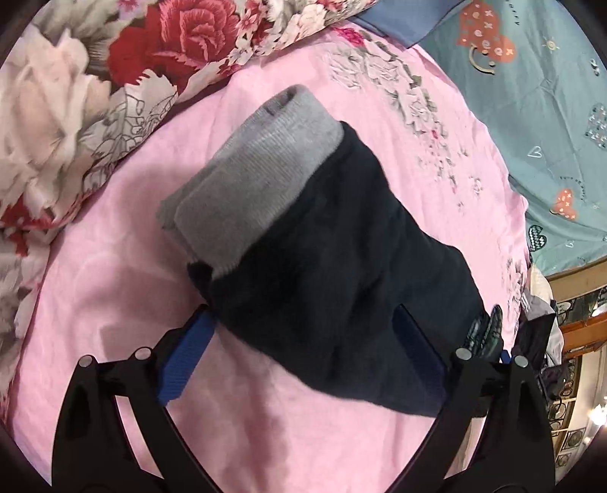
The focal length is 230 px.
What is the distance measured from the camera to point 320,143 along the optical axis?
10.5 cm

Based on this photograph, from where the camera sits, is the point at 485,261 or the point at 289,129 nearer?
the point at 289,129

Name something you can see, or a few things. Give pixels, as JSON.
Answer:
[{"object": "floral pillow", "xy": [87, 87]}, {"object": "teal blanket", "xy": [550, 113]}, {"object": "pants", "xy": [342, 272]}]

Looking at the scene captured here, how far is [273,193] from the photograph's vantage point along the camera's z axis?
3.81 inches

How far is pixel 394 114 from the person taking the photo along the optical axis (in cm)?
24.7

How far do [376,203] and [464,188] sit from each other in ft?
0.993

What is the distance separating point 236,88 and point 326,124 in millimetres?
87

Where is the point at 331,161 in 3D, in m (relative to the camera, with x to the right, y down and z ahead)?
(0.014, -0.041, 0.113)

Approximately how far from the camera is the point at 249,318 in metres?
0.101

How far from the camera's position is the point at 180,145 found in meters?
0.120

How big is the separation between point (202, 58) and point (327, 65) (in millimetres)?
169

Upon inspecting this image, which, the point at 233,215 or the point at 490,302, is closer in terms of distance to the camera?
the point at 233,215

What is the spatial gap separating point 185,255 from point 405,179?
0.717 ft

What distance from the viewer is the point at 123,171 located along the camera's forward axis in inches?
3.84

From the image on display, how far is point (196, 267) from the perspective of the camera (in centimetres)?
10.1

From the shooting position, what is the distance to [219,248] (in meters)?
0.094

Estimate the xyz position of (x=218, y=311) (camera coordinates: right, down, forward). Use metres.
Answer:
(-0.040, 0.033, 0.102)

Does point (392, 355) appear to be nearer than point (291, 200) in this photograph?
No
